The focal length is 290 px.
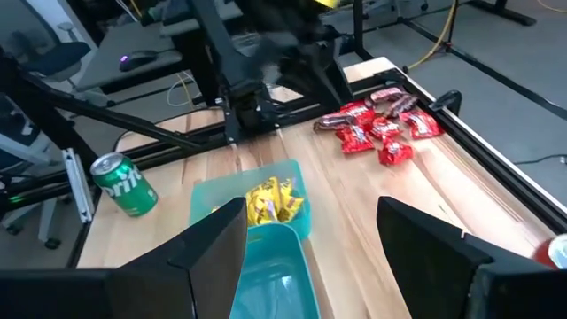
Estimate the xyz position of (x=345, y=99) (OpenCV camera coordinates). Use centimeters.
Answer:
(7.3, -7.6, 36.9)

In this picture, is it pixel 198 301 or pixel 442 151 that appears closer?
pixel 198 301

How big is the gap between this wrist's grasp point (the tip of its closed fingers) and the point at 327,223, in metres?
0.370

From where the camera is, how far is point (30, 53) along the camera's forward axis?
2.592 m

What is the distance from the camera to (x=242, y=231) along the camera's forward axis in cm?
9.4

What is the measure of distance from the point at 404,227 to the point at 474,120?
2.022 m

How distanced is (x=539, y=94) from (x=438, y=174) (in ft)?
6.302

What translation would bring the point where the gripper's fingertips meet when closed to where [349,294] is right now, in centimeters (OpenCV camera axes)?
(7.0, 16.2, 27.3)

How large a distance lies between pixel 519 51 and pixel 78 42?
3.891 meters

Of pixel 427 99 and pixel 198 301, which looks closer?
pixel 198 301

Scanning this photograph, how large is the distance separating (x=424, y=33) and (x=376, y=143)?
2.606 meters

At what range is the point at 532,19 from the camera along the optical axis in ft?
8.096

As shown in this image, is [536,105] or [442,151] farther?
[536,105]

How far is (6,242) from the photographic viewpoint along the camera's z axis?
1746 mm

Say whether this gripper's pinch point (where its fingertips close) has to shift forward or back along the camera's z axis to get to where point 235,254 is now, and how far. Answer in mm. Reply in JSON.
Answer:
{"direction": "back", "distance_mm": 22}

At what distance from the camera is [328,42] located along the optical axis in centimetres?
35.0

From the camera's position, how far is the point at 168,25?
0.937 meters

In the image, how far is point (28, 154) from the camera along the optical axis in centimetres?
141.5

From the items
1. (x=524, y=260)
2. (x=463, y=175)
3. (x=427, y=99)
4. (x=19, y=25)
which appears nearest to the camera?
(x=524, y=260)

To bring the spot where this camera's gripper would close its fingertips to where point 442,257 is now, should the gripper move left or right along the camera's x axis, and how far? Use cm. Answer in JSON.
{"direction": "right", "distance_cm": 2.6}

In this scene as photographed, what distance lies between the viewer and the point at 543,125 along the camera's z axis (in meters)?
1.624

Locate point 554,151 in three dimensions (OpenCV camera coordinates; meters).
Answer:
(1.385, -0.042, 1.487)

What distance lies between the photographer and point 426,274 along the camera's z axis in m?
0.074

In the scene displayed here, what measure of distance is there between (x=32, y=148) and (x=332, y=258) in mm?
1739

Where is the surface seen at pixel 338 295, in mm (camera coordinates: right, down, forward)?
(67, 183, 385)

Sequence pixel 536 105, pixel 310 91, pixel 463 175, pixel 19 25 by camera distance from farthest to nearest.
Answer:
1. pixel 19 25
2. pixel 536 105
3. pixel 463 175
4. pixel 310 91

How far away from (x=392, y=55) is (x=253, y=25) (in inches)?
97.43
